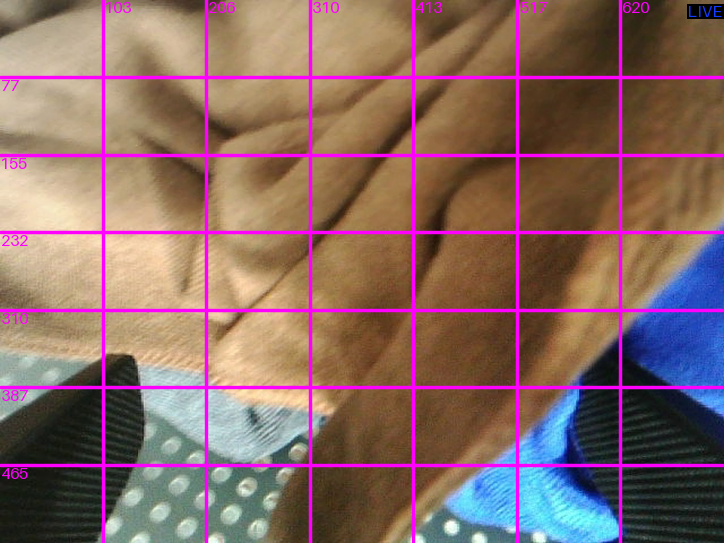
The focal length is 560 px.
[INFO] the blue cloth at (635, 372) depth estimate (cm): 10.6
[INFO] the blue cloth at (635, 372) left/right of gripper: right
